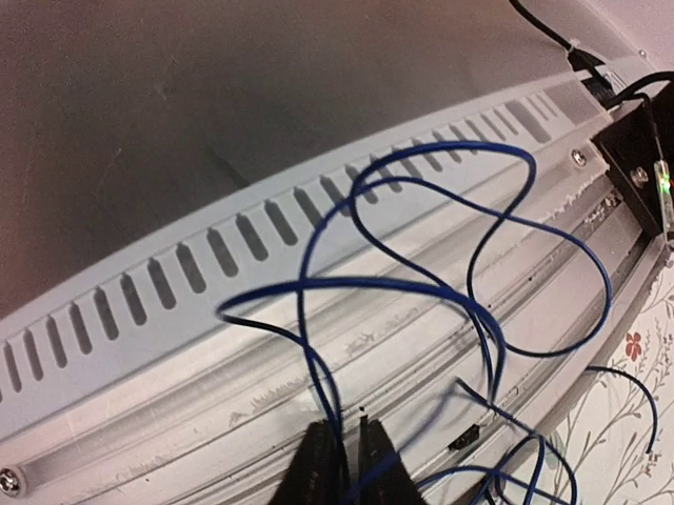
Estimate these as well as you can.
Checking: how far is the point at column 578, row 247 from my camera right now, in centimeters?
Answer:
The point at column 578, row 247 sits about 14 centimeters away.
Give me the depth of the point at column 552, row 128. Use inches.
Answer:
Close to 6 inches.
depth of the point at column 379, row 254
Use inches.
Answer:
5 inches, roughly.
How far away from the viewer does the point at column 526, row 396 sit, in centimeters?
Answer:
Roughly 11 centimeters.
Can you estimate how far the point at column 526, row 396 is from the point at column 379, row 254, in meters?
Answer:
My estimate is 0.07 meters.
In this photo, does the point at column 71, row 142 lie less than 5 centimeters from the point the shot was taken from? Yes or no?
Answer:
no
